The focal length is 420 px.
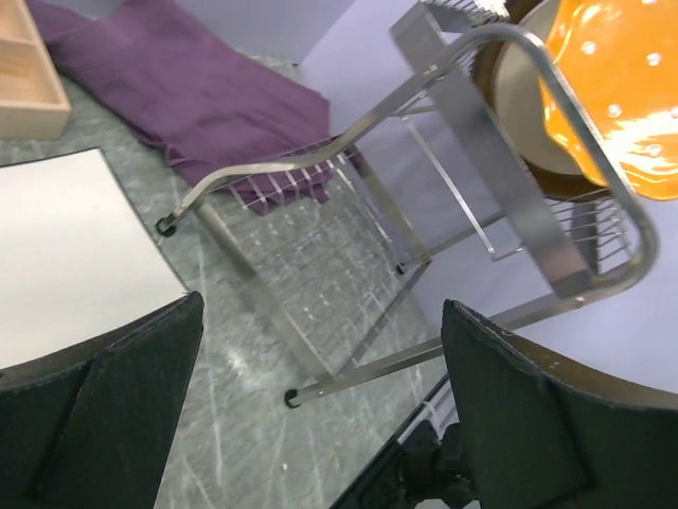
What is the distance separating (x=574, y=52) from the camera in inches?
12.74

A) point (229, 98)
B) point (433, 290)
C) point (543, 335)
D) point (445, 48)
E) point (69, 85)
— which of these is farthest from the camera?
point (433, 290)

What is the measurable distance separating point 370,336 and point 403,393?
0.131 metres

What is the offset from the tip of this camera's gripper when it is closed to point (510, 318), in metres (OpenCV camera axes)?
(0.143, 0.031, 0.178)

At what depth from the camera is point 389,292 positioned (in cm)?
75.6

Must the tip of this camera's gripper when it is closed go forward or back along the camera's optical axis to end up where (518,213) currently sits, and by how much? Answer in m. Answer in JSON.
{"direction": "forward", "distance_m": 0.153}

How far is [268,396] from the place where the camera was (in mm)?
496

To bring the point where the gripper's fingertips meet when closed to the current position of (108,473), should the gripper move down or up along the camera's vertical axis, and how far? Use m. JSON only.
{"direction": "down", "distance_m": 0.030}

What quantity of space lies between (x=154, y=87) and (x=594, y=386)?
570 millimetres

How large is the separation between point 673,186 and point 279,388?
440mm

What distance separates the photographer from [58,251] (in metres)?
0.400

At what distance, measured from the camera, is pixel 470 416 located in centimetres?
11.4

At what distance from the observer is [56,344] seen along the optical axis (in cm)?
36.8

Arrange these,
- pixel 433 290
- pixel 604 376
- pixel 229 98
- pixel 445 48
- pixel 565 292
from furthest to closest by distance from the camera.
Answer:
pixel 433 290
pixel 229 98
pixel 565 292
pixel 445 48
pixel 604 376

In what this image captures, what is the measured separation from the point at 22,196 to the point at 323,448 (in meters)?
0.431

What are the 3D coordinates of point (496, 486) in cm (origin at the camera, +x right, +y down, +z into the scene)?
(3.7, 5.3, 9.6)

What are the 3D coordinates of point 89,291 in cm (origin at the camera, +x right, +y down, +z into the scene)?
(-24.5, 3.3, 40.5)

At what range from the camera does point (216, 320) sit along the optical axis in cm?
49.1

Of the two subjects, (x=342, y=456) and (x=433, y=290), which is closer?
(x=342, y=456)

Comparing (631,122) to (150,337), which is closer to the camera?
(150,337)

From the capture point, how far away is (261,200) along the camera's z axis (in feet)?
1.982

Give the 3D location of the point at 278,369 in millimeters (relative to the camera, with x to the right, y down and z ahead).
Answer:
(-75, 141, 522)

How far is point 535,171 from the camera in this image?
422mm

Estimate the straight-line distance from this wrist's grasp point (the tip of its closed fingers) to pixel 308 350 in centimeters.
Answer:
33.8

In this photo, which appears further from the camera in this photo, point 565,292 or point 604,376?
point 565,292

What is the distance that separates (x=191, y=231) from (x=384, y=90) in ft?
1.570

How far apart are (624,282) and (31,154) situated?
543mm
